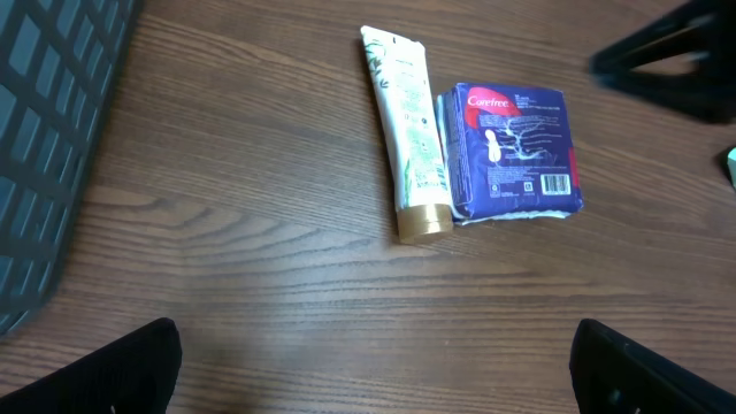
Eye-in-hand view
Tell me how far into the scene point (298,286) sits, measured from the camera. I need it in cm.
31.8 cm
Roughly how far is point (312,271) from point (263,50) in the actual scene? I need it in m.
0.215 m
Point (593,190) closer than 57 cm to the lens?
yes
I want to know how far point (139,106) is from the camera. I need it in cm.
31.5 cm
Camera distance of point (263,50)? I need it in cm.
35.5 cm
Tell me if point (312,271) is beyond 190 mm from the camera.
yes
